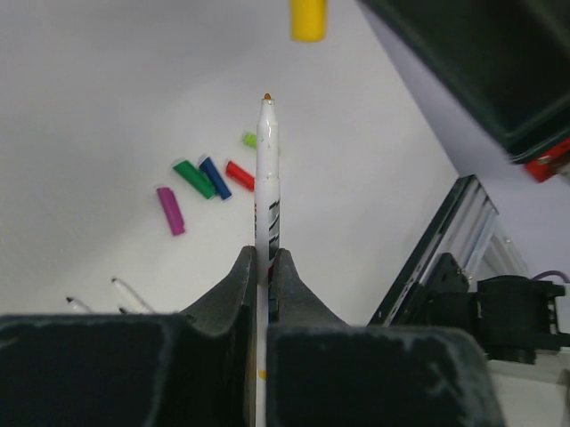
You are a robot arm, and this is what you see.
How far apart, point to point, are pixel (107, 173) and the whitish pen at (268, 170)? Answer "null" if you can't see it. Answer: About 8.0 inches
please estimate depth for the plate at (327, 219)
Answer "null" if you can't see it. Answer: null
